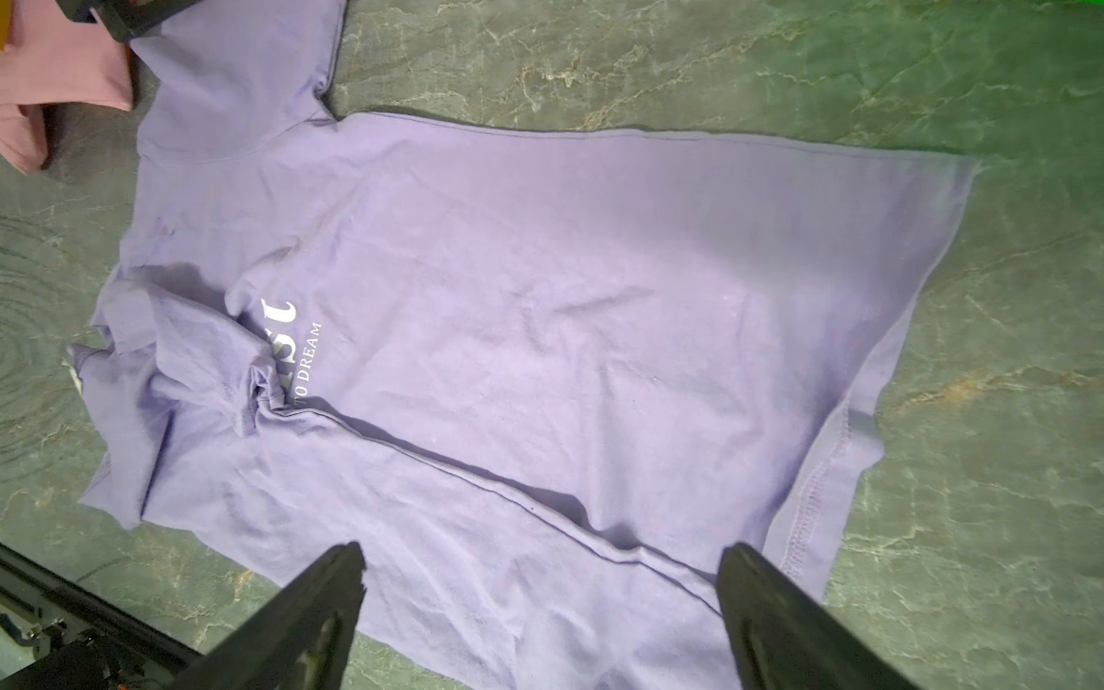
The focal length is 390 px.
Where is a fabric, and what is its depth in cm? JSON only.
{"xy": [523, 357], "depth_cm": 25.9}
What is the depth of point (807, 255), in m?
0.215
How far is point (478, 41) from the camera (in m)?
0.263
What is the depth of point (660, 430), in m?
0.237
